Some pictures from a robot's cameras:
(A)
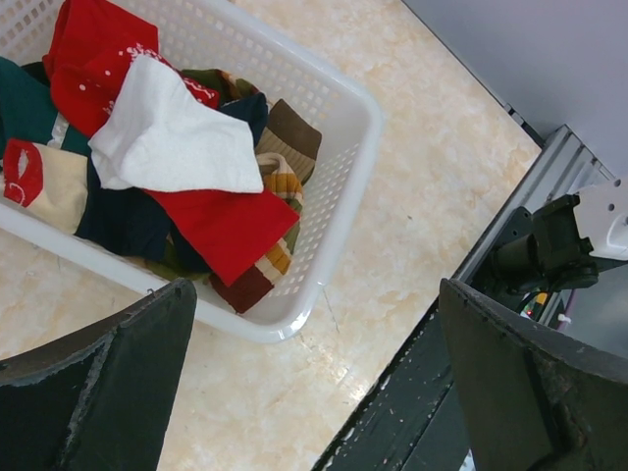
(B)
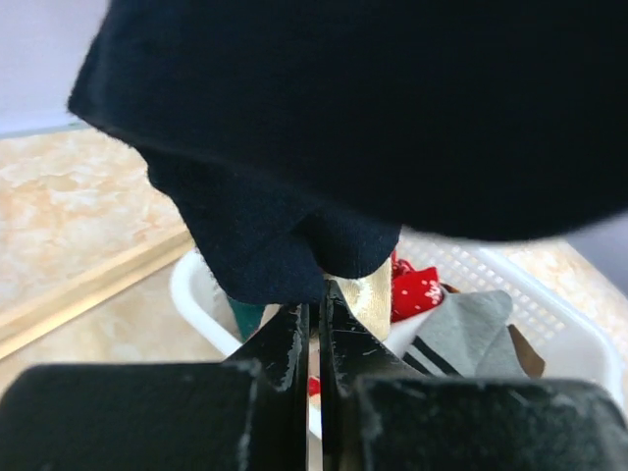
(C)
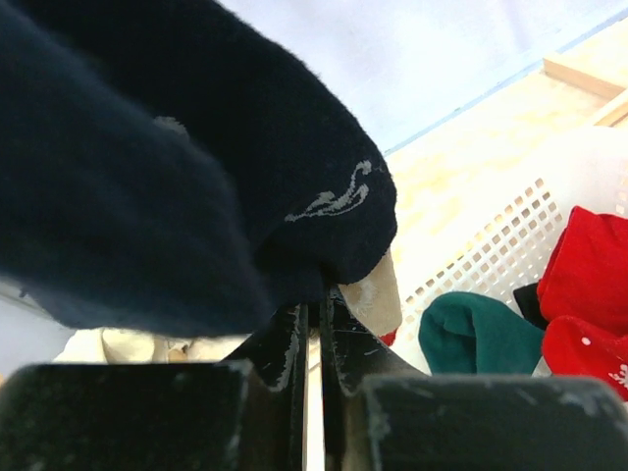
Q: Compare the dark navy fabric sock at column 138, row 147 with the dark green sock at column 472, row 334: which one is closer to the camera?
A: the dark navy fabric sock
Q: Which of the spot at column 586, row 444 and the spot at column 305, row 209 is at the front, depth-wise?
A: the spot at column 586, row 444
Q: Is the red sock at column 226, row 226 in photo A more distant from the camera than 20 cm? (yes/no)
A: yes
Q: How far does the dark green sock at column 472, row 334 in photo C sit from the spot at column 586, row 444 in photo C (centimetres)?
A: 30.2 cm
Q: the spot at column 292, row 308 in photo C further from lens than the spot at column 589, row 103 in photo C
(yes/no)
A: no
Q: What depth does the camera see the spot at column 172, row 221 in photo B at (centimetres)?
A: 46.1 cm
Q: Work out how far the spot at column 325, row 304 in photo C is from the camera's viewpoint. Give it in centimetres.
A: 11.6 cm
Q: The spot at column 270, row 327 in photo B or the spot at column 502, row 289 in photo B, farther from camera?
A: the spot at column 502, row 289 in photo B
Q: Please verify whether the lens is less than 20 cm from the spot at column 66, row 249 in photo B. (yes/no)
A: no
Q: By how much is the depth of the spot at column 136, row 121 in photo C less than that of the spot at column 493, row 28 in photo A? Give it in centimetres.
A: 58.7 cm
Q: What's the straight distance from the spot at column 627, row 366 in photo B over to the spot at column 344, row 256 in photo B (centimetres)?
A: 59.9 cm
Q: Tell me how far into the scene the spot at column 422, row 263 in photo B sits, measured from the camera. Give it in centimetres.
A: 46.1 cm
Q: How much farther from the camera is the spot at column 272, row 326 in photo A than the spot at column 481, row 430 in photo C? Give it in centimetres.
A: 27.3 cm
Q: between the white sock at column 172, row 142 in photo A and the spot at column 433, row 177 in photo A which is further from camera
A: the spot at column 433, row 177 in photo A
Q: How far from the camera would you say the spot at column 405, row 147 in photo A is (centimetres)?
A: 55.0 cm
